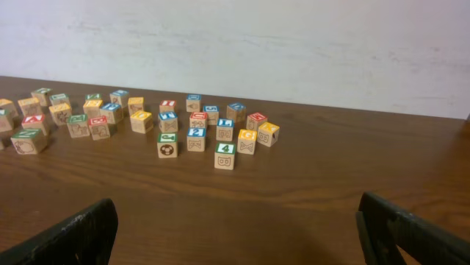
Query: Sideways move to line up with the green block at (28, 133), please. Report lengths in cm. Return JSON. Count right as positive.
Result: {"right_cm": -32.3}
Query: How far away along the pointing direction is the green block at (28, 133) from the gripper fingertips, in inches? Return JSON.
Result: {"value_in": 10.3}
